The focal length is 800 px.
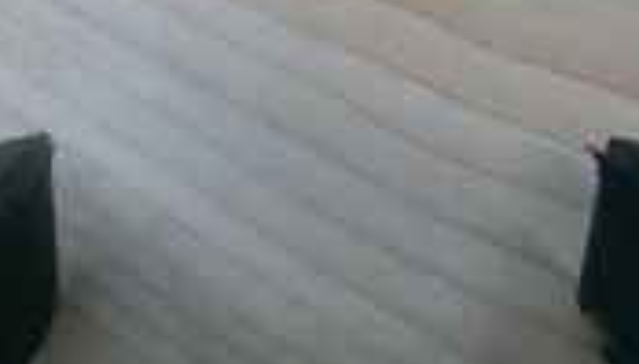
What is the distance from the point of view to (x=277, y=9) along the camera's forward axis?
12.7 cm

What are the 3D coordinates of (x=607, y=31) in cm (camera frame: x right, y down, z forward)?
(4.5, -2.4, 13.0)

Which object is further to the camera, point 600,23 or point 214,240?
point 600,23

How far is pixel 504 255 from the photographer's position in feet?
0.366

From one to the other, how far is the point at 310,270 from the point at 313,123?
2.3 cm

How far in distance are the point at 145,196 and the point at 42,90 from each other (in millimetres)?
24

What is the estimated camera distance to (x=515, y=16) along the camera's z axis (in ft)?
0.428

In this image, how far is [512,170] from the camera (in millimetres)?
118

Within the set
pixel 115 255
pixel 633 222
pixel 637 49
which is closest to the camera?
pixel 633 222

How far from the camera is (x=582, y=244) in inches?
4.46

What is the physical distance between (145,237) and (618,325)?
6.0cm

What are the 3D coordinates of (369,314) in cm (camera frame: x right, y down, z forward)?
(0.6, 1.7, 10.6)

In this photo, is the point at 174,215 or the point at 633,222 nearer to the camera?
the point at 633,222

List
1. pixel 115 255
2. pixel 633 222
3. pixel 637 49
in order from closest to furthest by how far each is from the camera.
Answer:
pixel 633 222 → pixel 115 255 → pixel 637 49

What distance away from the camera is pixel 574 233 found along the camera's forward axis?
11.4cm

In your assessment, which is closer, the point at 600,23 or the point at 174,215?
the point at 174,215

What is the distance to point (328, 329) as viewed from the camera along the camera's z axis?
105mm

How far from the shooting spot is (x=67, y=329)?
0.102 m

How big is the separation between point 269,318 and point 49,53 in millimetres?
54

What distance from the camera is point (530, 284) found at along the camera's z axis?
4.33 inches

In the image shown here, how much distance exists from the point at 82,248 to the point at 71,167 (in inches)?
0.50

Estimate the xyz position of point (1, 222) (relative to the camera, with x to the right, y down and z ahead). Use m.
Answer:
(-0.030, 0.004, 0.074)
